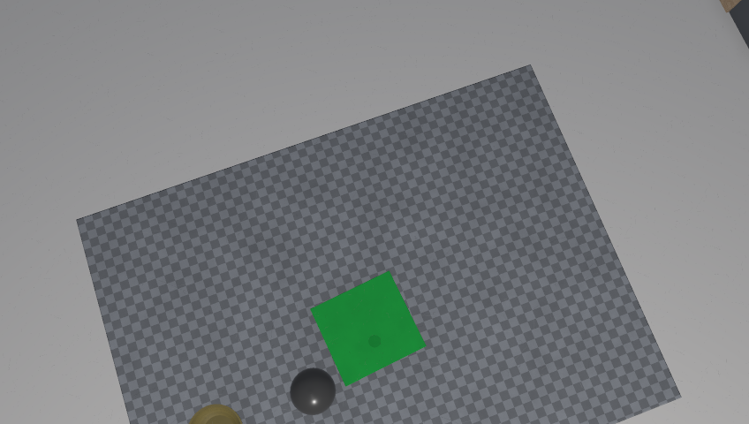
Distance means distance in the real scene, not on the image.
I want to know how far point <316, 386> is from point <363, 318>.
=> About 0.13 metres
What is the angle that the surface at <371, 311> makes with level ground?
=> About 0°
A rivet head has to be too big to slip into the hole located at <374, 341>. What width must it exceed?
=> About 0.02 metres
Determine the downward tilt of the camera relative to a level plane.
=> About 77°
